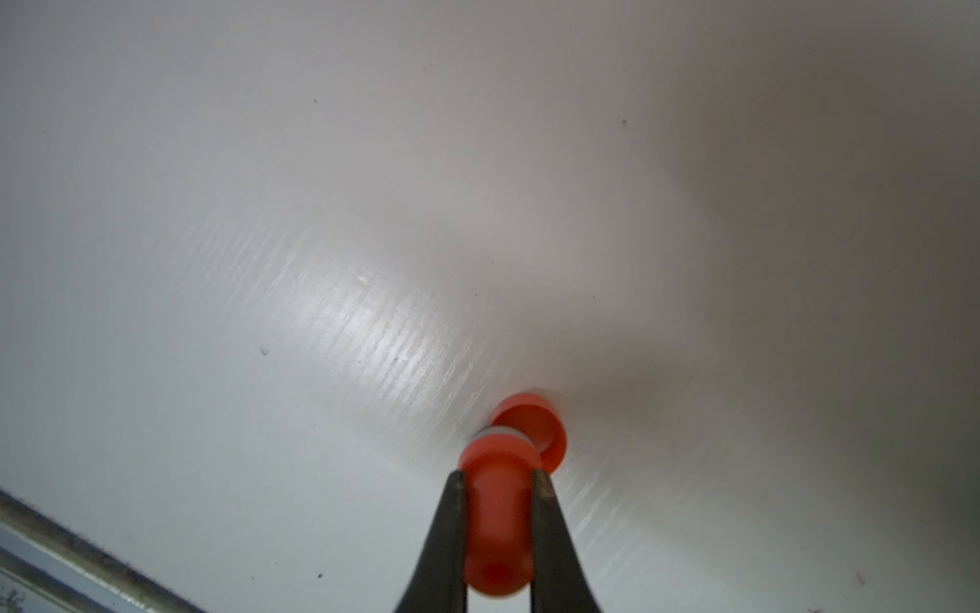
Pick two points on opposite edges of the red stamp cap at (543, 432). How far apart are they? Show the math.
Real span ≈ 2.6 cm
Edge pixels: (504, 400), (565, 451)
Span in the image = √((565 − 504)² + (451 − 400)²) = 80 px
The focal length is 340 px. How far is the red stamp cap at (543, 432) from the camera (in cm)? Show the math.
Distance = focal length × real span ÷ span in the image = 340 × 2.6 ÷ 80 = 11.1 cm
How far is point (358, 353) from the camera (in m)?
0.113
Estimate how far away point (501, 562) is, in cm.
6.6
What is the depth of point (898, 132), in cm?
10.4
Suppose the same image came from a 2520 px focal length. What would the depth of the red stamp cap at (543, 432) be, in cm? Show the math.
Distance = focal length × real span ÷ span in the image = 2520 × 2.6 ÷ 80 = 81.9 cm
